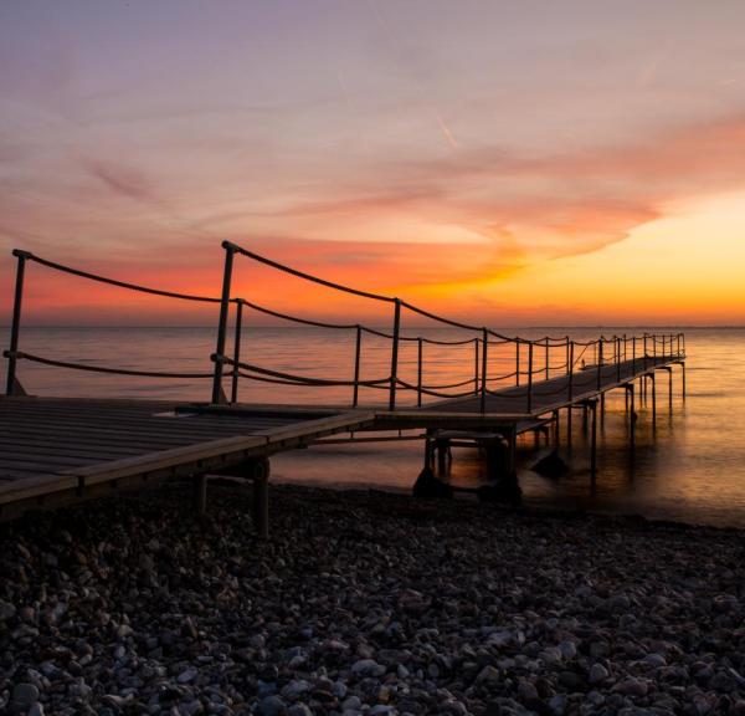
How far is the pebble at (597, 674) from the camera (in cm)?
419.9
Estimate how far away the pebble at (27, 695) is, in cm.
374.2
